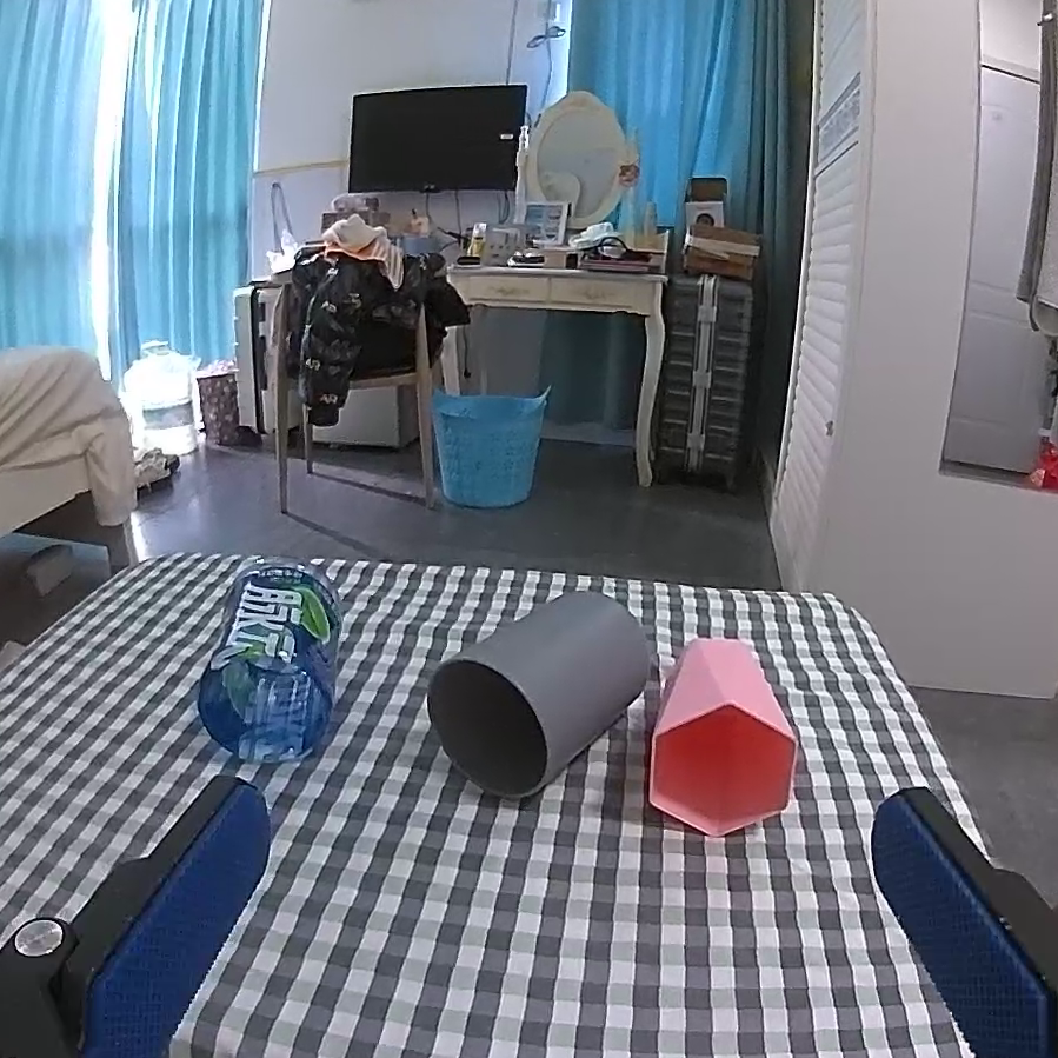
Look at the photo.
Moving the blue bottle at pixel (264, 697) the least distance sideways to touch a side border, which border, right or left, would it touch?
left

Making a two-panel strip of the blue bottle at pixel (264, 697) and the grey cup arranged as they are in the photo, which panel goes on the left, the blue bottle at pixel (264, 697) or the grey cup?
the blue bottle

